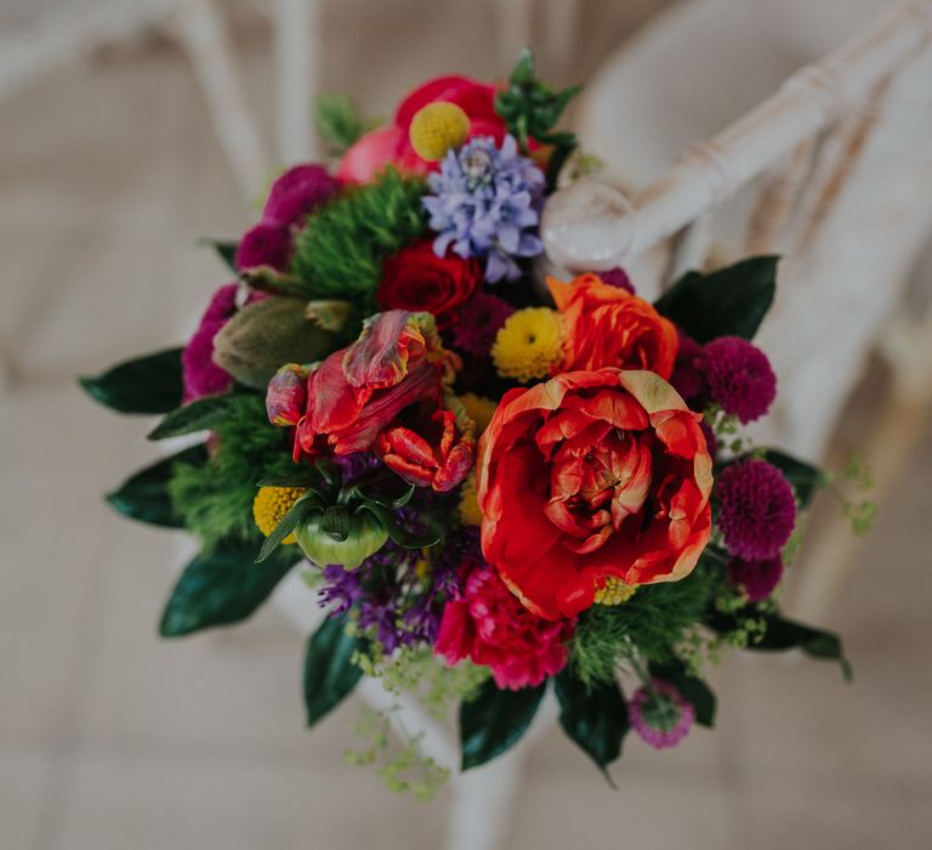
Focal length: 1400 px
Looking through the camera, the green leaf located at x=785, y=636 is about 569 millimeters away.
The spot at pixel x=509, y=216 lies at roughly 522 millimeters from the camera.
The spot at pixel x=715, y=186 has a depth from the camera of 554 millimeters.
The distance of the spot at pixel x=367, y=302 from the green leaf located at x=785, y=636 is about 217 millimeters.
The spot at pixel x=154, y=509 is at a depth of 591 millimeters.
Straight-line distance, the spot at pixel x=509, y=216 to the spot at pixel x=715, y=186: 90 millimeters.
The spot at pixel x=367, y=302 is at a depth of 527 millimeters.
